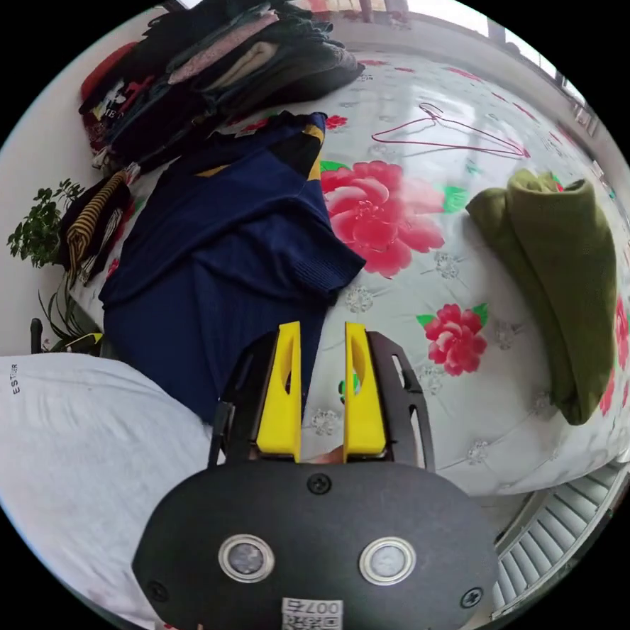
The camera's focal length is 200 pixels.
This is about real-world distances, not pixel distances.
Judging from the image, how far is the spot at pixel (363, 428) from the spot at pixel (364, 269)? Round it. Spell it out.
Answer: nineteen centimetres
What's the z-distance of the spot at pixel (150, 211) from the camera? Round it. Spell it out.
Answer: thirty-four centimetres
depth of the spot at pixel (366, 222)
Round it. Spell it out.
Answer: twenty-three centimetres
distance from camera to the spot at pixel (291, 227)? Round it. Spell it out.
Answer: twenty-four centimetres
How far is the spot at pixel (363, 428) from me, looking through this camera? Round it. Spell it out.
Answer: six centimetres
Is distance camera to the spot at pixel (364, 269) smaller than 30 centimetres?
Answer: yes
